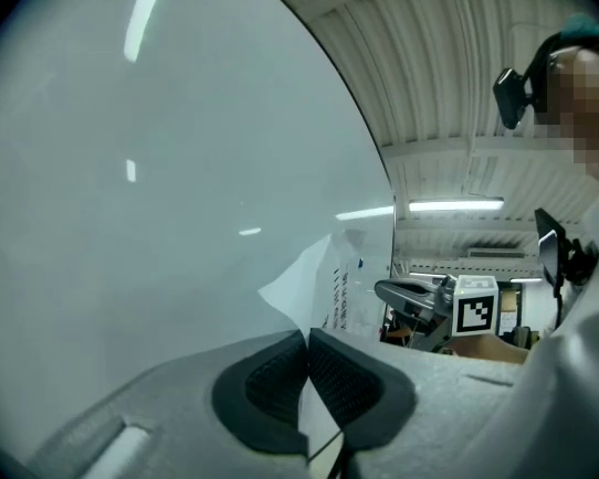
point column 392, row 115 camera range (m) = 1.312
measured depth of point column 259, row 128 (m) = 0.148
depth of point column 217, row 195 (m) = 0.118
